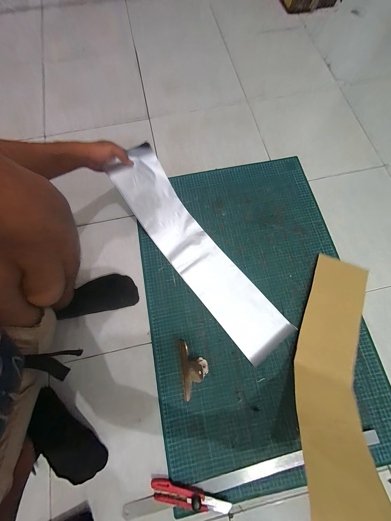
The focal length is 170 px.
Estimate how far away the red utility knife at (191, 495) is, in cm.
38.2
